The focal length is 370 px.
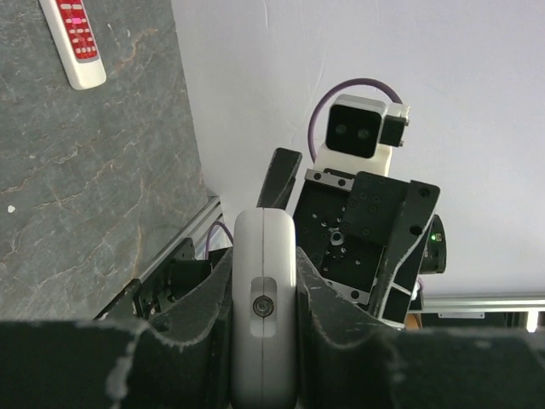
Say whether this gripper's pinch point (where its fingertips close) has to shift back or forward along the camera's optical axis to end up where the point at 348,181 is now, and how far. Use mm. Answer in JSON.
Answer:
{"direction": "forward", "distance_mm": 140}

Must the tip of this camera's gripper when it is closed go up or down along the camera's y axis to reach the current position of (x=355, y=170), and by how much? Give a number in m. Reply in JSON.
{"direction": "up", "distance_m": 0.047}

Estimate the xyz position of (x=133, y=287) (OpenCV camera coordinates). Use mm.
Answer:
(-186, 111, 488)

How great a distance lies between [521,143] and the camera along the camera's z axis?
2.358ft

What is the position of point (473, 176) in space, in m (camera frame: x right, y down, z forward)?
(0.414, -0.057, 0.755)

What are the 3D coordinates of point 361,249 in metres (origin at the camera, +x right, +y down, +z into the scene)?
(0.066, 0.033, 0.274)

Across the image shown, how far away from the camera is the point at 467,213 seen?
2.570ft

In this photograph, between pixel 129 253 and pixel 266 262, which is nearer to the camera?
pixel 266 262

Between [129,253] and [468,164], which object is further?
[468,164]

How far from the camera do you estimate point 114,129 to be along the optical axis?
1.559ft

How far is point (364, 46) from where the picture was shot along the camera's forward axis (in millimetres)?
707

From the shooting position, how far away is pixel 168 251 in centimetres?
59.2

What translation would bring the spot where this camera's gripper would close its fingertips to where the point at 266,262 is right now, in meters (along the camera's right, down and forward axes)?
(0.002, -0.004, -0.050)

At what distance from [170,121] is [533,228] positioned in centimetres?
76.8

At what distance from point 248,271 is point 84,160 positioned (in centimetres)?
38.4

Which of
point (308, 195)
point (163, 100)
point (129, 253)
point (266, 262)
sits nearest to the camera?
point (266, 262)

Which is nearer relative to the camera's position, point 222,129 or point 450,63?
point 450,63

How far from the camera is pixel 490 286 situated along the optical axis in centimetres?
83.2

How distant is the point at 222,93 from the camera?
2.532 ft

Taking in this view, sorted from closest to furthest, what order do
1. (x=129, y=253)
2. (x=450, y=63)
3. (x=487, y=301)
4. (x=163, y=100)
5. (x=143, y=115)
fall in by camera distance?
(x=129, y=253)
(x=143, y=115)
(x=163, y=100)
(x=450, y=63)
(x=487, y=301)

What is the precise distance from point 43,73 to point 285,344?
1.292ft

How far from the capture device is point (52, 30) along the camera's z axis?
0.371 m

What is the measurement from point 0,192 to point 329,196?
10.91 inches

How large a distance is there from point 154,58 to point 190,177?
0.222m

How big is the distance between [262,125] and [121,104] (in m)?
0.346

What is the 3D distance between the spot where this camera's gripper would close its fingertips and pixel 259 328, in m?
0.059

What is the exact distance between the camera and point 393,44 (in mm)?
698
